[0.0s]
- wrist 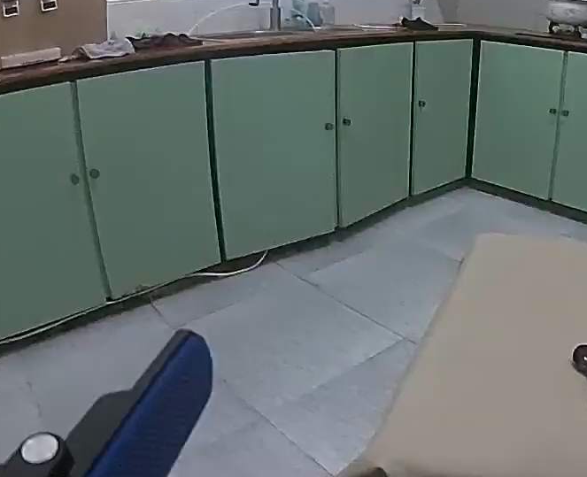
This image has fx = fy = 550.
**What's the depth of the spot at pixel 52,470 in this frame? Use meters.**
0.08

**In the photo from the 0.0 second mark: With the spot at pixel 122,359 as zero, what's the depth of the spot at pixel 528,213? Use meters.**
0.80

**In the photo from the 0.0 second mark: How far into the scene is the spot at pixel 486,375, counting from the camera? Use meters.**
0.60

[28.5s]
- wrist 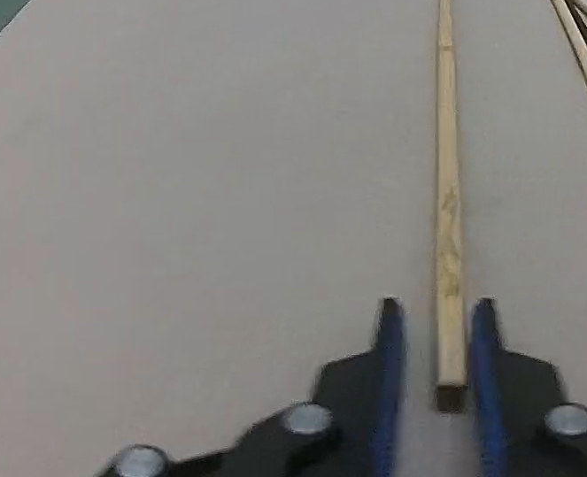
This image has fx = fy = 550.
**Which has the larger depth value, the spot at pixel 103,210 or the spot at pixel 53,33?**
spot at pixel 53,33

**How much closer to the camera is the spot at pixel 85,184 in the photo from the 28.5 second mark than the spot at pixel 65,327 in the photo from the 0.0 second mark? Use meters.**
1.45

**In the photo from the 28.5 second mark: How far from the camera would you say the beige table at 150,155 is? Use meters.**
0.18

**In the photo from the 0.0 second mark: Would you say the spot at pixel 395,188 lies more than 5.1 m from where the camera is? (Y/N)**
N

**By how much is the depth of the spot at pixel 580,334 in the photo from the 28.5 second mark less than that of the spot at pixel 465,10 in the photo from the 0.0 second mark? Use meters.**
2.75

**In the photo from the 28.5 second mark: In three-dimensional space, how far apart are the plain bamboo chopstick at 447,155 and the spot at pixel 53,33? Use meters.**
0.22

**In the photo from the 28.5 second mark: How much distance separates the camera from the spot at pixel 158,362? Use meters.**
0.13

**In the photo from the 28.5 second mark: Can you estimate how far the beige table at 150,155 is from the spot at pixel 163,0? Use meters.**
0.13

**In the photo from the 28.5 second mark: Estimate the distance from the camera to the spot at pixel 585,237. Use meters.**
0.14

